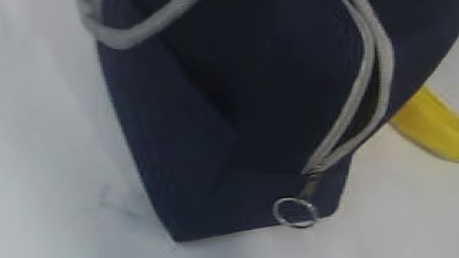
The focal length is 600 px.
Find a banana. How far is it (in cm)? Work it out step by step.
Location: (425, 121)
Endpoints: (433, 153), (458, 117)
Span in the image = √((458 - 433)² + (153 - 117)²) = 44 px
Real span ≈ 3.9 cm
Distance = focal length · real span / span in the image = 600 · 3.9 / 44 = 53.2 cm
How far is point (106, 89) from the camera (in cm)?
50.6
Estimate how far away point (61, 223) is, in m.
0.454
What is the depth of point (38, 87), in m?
0.520
